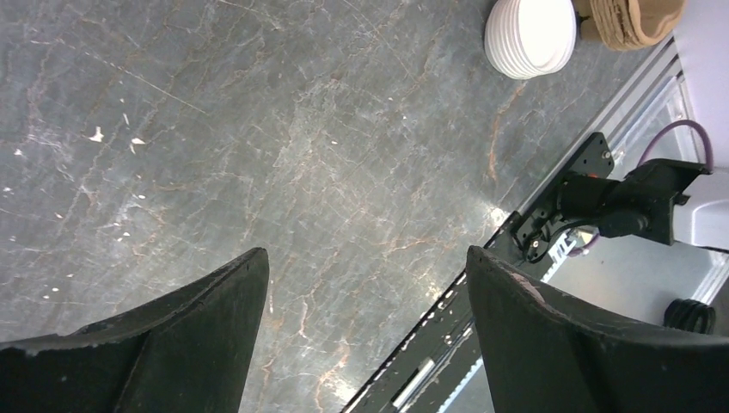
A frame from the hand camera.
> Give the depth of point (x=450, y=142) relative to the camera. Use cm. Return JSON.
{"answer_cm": 40.9}
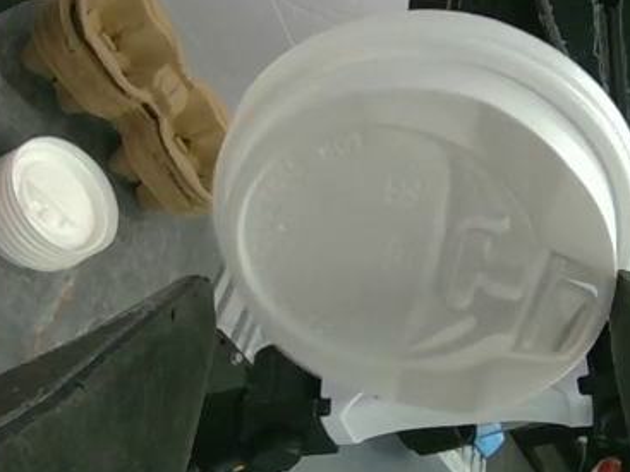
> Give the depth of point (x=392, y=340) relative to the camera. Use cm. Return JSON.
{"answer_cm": 14.4}
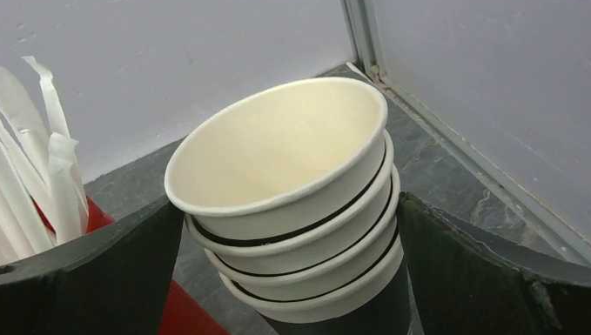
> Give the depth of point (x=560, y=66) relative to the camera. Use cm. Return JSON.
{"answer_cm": 22.9}
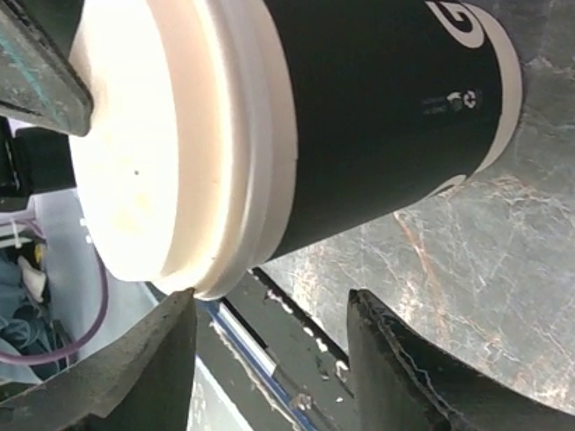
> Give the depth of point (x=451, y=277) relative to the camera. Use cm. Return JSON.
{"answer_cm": 23.2}
